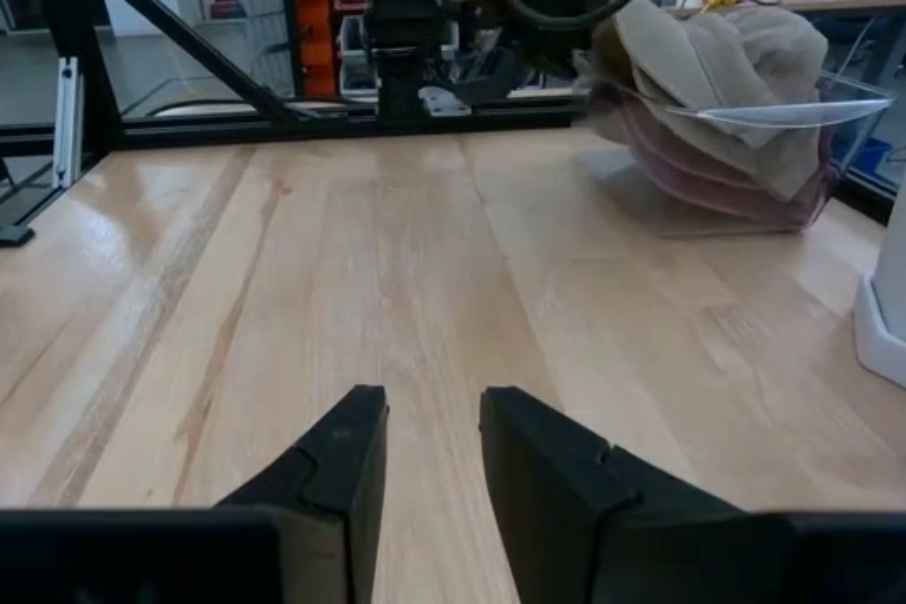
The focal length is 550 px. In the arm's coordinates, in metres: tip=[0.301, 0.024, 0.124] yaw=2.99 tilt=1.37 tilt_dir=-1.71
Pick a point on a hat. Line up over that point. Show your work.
Hat: pixel (740, 57)
Spot straight below the gripper: below the image
Offset right in the image ≈ 0.229 m
Offset up in the image ≈ 0.312 m
Image right, in the arm's axes = (cos(yaw), sin(yaw)) = (cos(2.99), sin(2.99)) = (-0.989, 0.151)
Image up, in the arm's axes = (-sin(yaw), cos(yaw)) = (-0.151, -0.989)
Move = offset right * image right + offset up * image up = 0.229 * (-0.989, 0.151) + 0.312 * (-0.151, -0.989) = (-0.274, -0.274) m
Target = tip + move = (0.301, 0.024) + (-0.274, -0.274) = (0.027, -0.250) m
Distance to move = sqrt((-0.274)^2 + (-0.274)^2) = 0.387 m
Already lined up (within 0.02 m)? 0.387 >= 0.02, so no
